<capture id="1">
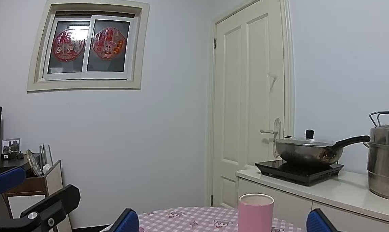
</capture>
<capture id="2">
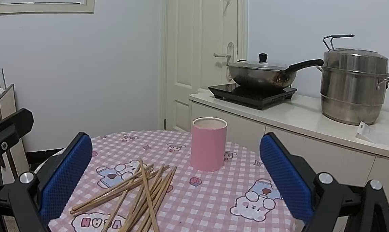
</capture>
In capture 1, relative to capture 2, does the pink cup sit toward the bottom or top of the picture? Bottom.
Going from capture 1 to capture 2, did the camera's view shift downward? Yes.
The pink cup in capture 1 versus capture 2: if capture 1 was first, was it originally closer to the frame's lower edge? Yes.
